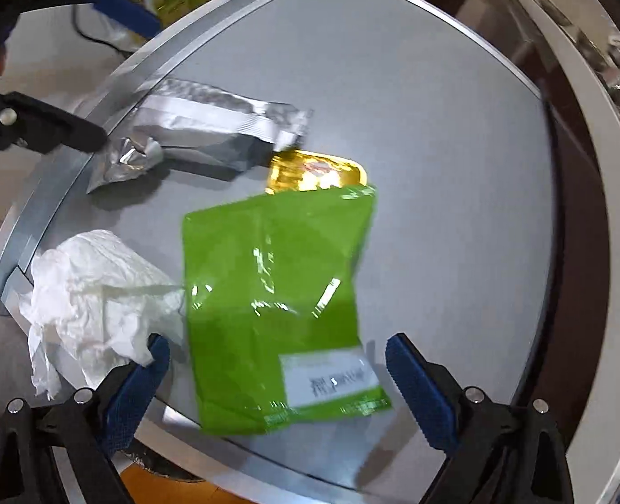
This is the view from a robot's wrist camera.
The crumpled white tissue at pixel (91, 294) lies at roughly 7.3 centimetres from the camera.
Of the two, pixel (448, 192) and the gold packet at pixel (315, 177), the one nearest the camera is the gold packet at pixel (315, 177).
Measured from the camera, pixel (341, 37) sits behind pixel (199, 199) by 5.1 centimetres.
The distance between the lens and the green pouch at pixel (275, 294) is 11.1 centimetres.
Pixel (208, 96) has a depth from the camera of 13.0 centimetres.
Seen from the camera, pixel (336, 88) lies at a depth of 17.0 centimetres.
